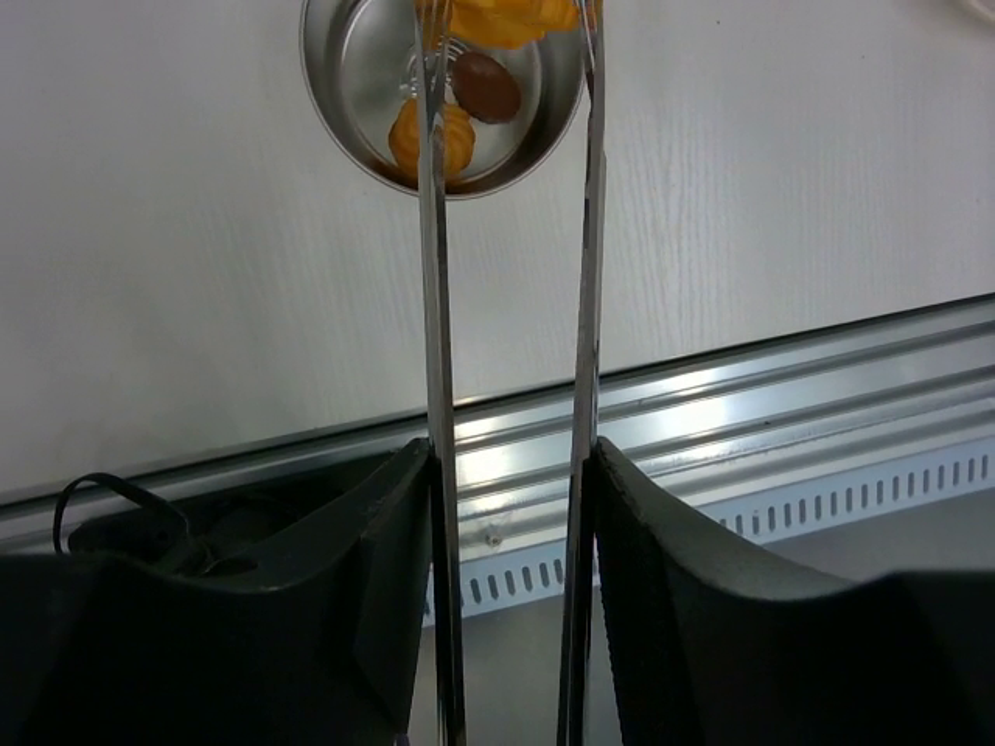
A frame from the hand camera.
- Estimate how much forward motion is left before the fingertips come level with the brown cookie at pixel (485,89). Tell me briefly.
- 204 mm forward.
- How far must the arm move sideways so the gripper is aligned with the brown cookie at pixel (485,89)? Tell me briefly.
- Something like 12 mm left.
